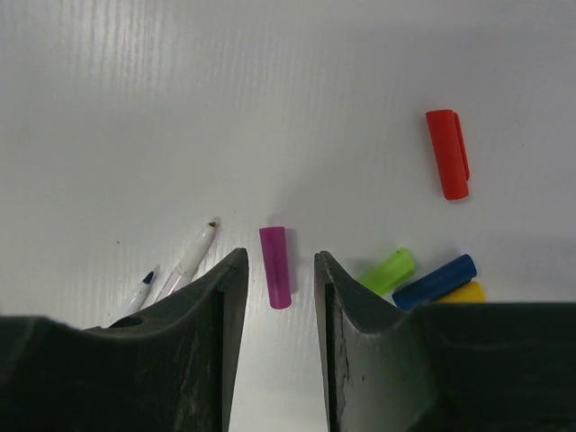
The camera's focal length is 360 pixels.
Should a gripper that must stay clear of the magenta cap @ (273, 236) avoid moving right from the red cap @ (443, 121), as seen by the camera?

no

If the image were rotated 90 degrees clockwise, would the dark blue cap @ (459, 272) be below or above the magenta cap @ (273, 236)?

below

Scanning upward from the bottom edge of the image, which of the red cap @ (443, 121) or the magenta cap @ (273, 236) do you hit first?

the magenta cap

